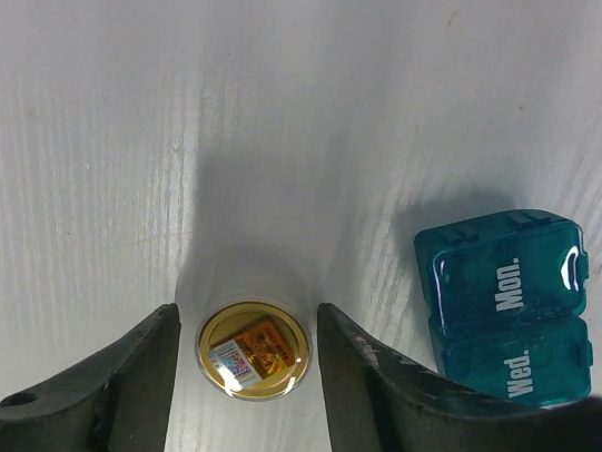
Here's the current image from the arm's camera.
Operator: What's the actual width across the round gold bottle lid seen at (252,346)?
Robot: 3.6 cm
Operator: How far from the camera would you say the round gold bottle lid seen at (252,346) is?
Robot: 14.0 cm
